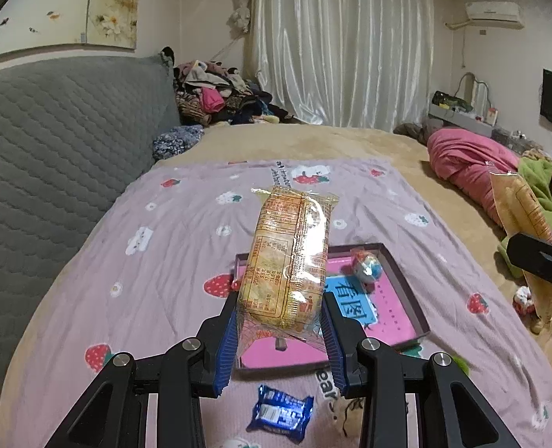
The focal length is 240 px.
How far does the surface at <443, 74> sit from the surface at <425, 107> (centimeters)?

Somewhere around 60.8 cm.

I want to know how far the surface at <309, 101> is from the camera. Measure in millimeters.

2238 mm, roughly.

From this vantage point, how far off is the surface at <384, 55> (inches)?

It's roughly 80.1 in from the lens.

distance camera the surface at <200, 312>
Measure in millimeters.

I'd say 373 mm.

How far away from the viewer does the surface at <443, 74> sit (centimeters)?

It's 213.6 cm away.

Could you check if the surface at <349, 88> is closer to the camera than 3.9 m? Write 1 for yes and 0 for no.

1

